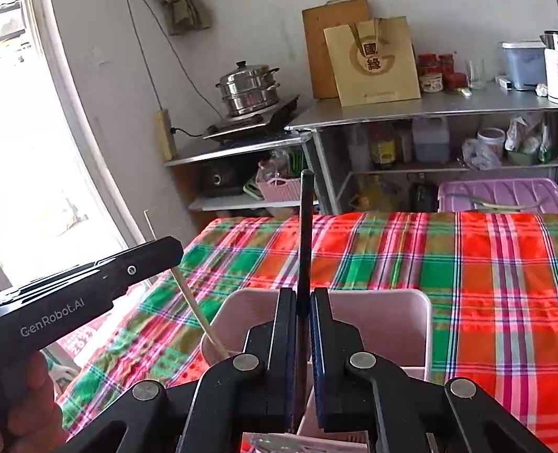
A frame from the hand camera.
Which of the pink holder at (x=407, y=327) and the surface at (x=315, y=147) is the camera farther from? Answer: For the pink holder at (x=407, y=327) versus the surface at (x=315, y=147), the deeper object is the surface at (x=315, y=147).
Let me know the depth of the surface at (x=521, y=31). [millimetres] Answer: The depth of the surface at (x=521, y=31) is 859 millimetres.
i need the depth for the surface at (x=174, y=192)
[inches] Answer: The surface at (x=174, y=192) appears at a camera distance of 58.6 inches.
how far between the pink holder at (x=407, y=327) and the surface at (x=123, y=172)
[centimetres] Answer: The estimated distance from the surface at (x=123, y=172) to the pink holder at (x=407, y=327) is 132.5 centimetres.
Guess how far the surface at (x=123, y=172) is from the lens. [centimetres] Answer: Relative to the camera, the surface at (x=123, y=172) sits at a depth of 124.9 centimetres.
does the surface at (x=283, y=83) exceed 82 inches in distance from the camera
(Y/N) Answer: N.
